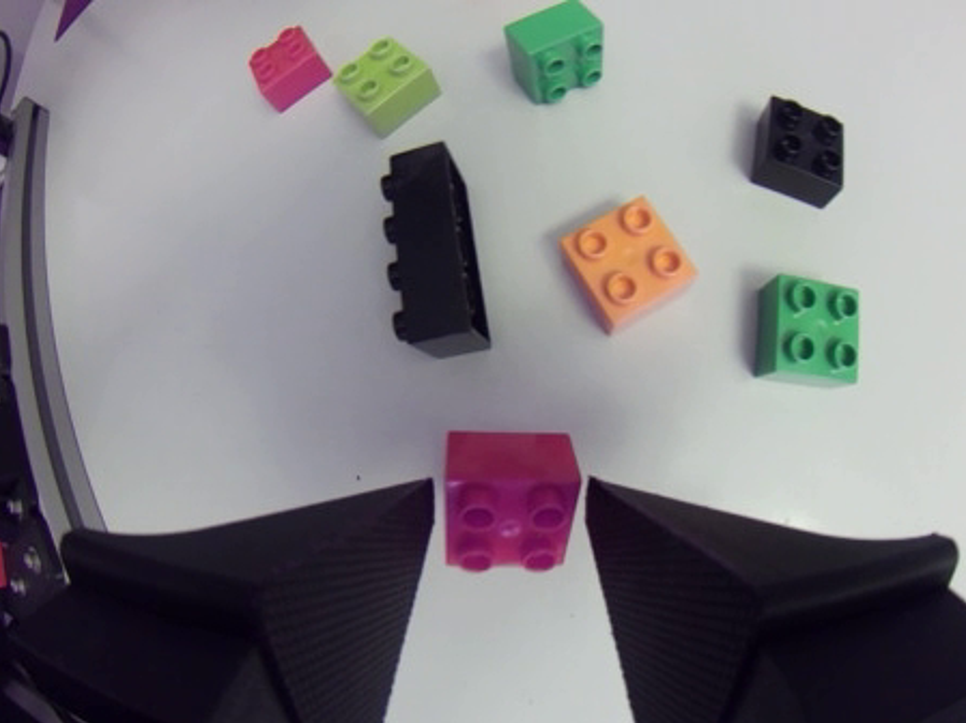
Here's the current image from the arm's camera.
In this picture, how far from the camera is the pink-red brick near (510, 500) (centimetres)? 13.3 cm
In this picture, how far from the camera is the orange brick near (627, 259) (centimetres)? 14.2 cm
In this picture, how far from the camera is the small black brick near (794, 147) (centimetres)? 14.0 cm
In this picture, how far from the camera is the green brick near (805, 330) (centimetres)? 13.3 cm
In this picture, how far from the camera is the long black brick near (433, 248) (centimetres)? 13.8 cm
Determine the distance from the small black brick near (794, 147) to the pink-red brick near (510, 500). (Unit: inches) 5.9 in
